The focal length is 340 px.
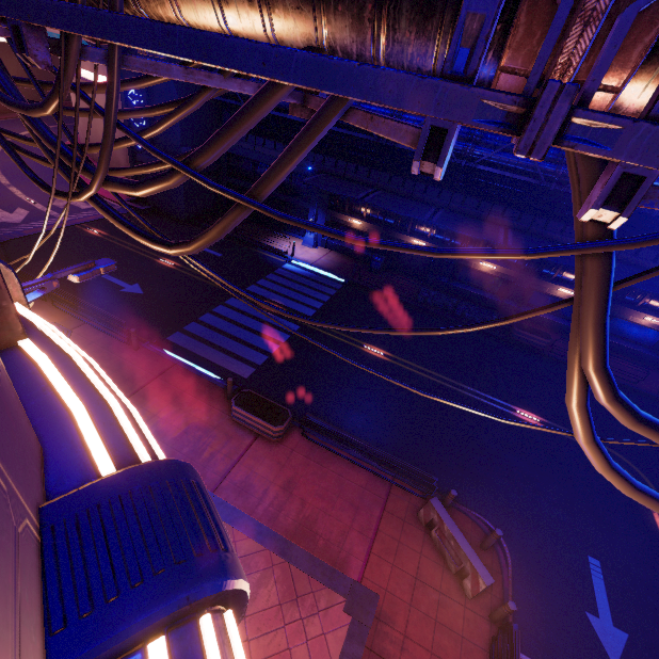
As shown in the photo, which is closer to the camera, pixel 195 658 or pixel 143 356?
pixel 195 658

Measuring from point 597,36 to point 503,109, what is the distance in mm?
689

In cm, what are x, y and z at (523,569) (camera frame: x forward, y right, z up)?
(1071, 603, -750)

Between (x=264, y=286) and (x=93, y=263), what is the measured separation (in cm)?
1622

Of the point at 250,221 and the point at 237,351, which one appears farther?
the point at 250,221

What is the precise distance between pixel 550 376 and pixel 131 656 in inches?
901

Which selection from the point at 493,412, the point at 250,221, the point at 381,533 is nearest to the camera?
the point at 381,533

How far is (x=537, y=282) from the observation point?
74.8ft

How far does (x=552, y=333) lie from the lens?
23.6 m

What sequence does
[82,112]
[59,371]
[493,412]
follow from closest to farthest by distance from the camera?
1. [59,371]
2. [82,112]
3. [493,412]

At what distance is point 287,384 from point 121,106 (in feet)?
87.1

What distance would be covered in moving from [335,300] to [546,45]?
66.4 feet

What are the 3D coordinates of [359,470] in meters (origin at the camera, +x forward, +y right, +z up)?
(12.19, 1.07, -5.04)

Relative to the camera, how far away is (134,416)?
67.3 inches

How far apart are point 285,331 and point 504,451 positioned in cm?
1167

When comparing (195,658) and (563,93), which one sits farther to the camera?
(563,93)

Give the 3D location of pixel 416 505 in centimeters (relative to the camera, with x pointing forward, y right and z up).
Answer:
(1153, 292, -595)

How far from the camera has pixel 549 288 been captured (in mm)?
22702

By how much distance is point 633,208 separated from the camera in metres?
1.92

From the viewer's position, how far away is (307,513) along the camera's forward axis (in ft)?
34.9

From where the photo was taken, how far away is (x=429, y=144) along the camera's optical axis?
2198 mm

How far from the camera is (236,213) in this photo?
4.15 m

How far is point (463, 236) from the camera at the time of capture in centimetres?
2365
